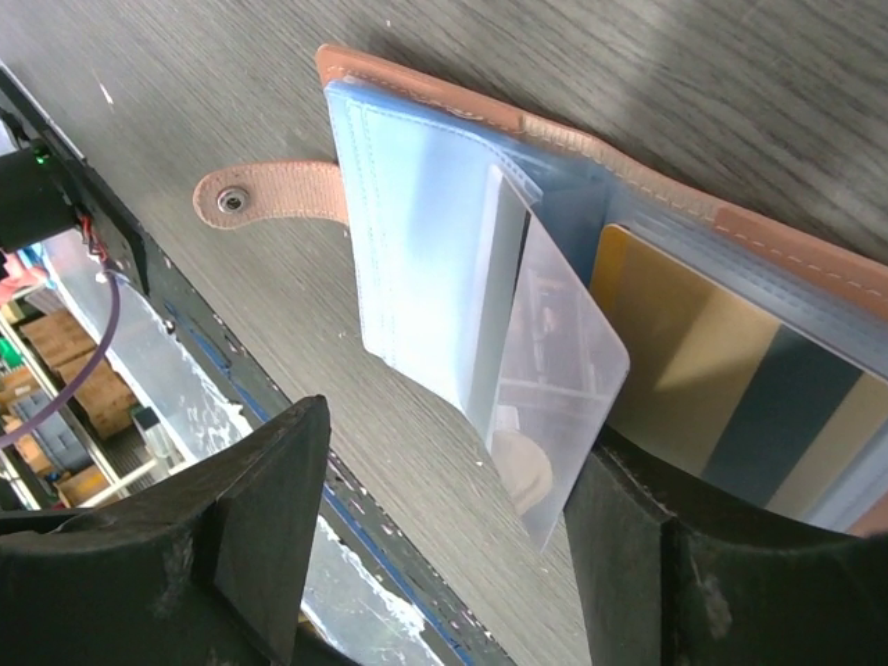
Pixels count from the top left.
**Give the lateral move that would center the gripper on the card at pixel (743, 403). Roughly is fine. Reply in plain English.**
The horizontal offset in the image from the tool tip to the card at pixel (743, 403) is 2 inches right.

